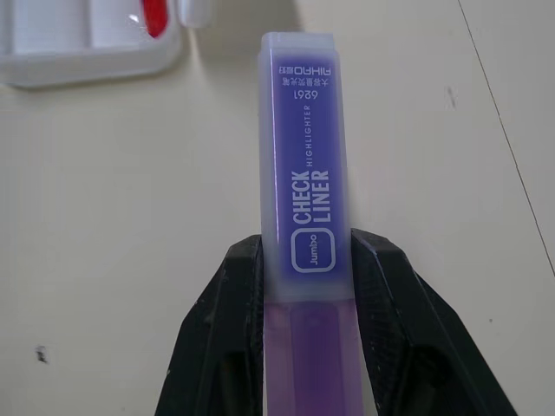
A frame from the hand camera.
What's the distance from my viewpoint to the spot at (x=277, y=121)?
A. 0.940 metres B. 0.091 metres C. 0.198 metres D. 0.431 metres
-> B. 0.091 metres
What's the distance from my viewpoint to the spot at (x=267, y=317)?
A. 0.088 metres B. 0.042 metres
-> A. 0.088 metres
What's the distance from my viewpoint to the spot at (x=359, y=347)?
A. 0.171 metres B. 0.090 metres
-> B. 0.090 metres
What's the distance from my viewpoint to the spot at (x=356, y=301)?
A. 0.133 metres B. 0.087 metres
-> B. 0.087 metres
